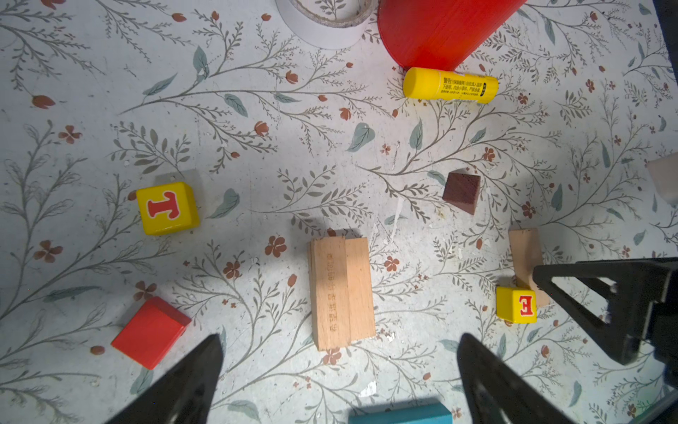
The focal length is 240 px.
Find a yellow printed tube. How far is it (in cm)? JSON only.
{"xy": [427, 84], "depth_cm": 22.4}
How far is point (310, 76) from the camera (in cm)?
21.9
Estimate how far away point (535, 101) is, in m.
0.293
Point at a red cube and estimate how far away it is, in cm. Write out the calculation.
Position in the image: (149, 334)
Endpoints: (132, 317), (170, 347)
Span in pixels = √((170 − 132)² + (347 − 317)²) = 48 px
True span ≈ 3.0 cm
Depth = focal length × true span / span in pixels = 240 × 3.0 / 48 = 15.0 cm
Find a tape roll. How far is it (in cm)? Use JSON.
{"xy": [323, 33], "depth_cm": 20.9}
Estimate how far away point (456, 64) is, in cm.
24.1
